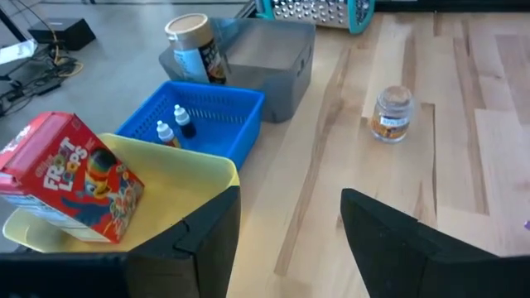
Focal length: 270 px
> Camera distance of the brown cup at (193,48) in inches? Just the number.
13.6
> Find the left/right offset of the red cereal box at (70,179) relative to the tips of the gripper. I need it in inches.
left by 7.0
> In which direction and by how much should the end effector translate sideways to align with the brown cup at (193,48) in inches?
left by 4.2
